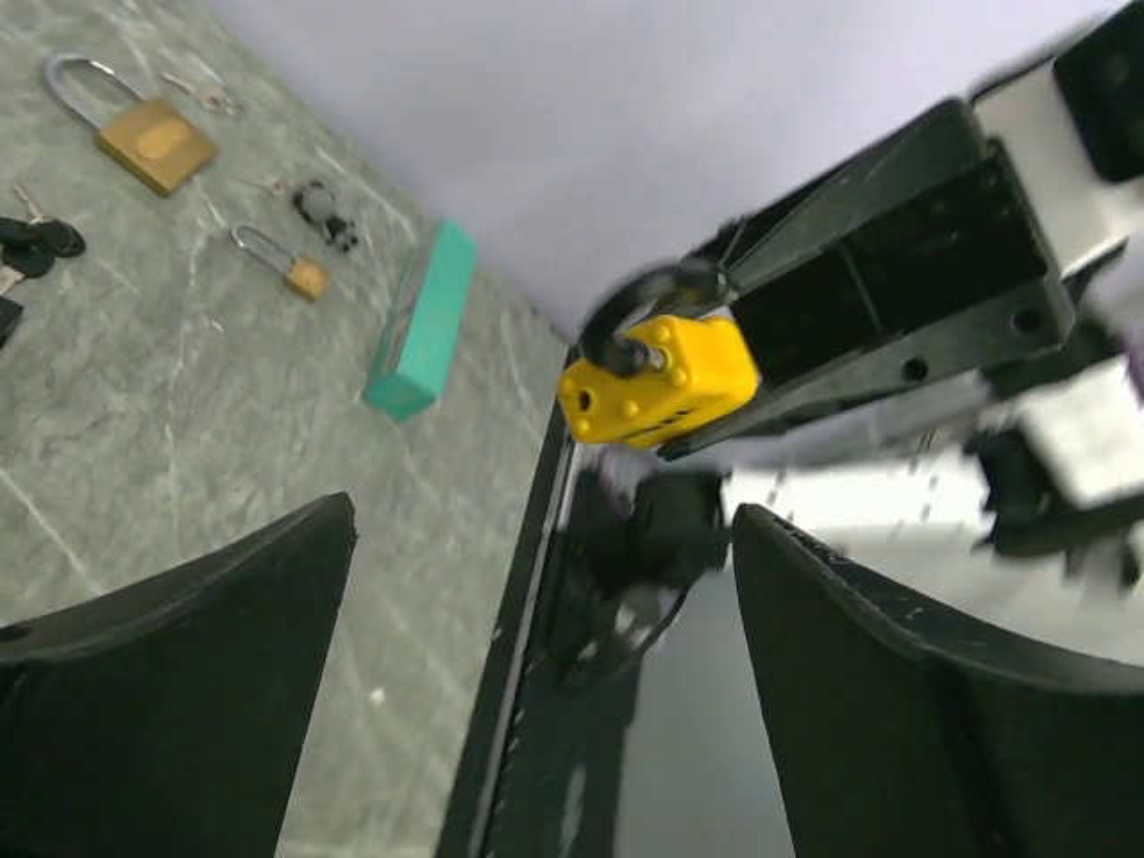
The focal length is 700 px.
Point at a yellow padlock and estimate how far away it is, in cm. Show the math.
Location: (705, 376)
Endpoints: (568, 420), (744, 342)
Span in pixels = √((744 − 568)² + (420 − 342)²) = 193 px
Physical span ≈ 5.6 cm
Depth = focal length × physical span / span in pixels = 700 × 5.6 / 193 = 20.3 cm
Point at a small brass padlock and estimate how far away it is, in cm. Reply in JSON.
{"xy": [299, 272], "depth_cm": 51.9}
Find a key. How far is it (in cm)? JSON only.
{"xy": [211, 97], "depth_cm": 53.7}
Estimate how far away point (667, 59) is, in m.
0.586
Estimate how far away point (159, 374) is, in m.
0.421
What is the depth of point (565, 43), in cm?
58.9
